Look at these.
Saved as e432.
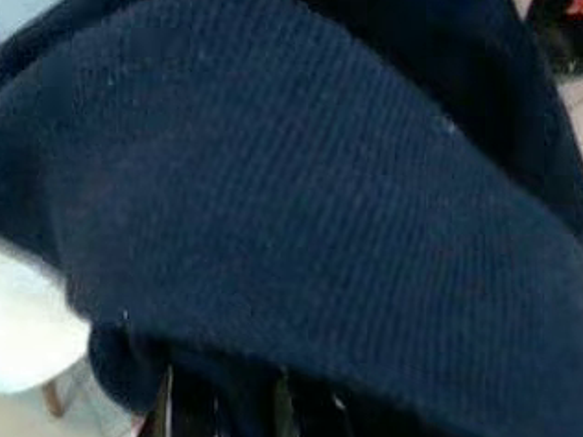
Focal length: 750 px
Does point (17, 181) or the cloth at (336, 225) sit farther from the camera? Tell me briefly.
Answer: Farther: point (17, 181)
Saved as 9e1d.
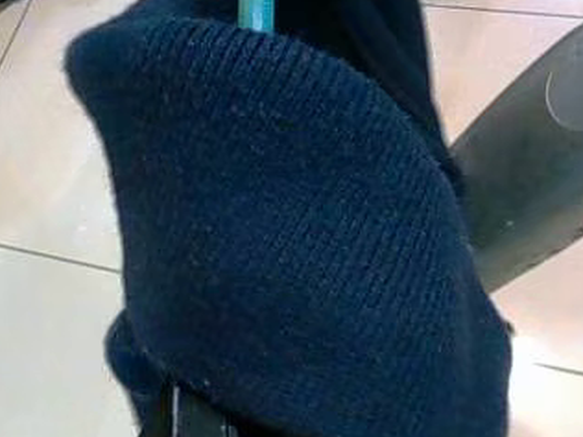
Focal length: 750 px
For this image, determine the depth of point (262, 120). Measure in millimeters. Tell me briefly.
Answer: The camera is 80 millimetres from point (262, 120).
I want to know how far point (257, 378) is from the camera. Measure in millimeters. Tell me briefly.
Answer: 76 millimetres or so.
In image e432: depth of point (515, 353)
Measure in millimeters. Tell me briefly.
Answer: About 81 millimetres from the camera.
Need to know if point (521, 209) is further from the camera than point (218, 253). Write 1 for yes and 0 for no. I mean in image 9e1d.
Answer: 1
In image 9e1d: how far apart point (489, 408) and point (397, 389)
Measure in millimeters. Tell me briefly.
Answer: Straight line: 17 millimetres.
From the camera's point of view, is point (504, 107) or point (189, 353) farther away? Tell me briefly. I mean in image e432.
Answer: That's point (504, 107).
